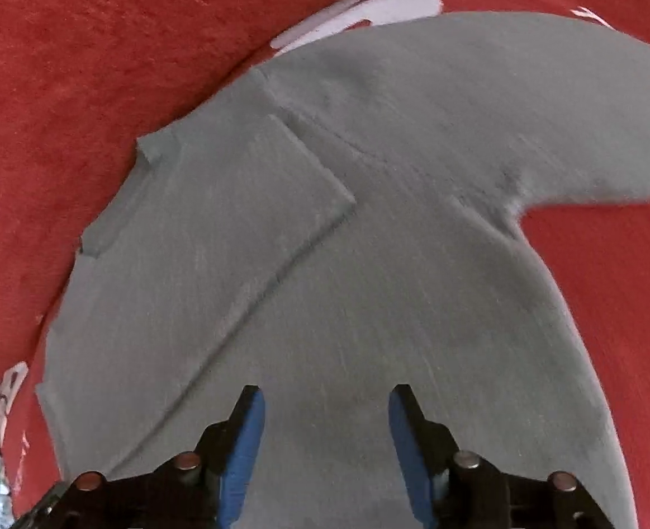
(1) Does the camera see point (380, 417) at a greater distance than point (333, 41)?
Solution: no
(2) whether point (158, 388) is farther from the viewer than point (437, 326)
Solution: yes
(3) Estimate the true distance between point (333, 41) and point (232, 187). Report lengths in centimeters. No need to be exact.
Solution: about 13 cm
(4) I need the actual distance from point (380, 417) to point (158, 388), not the on-screen one. Report lengths in centimeters. No need to be exact.
Solution: about 15 cm
(5) What distance separates point (232, 187) from the camera in centimeters? No need to be exact.
Solution: about 21 cm
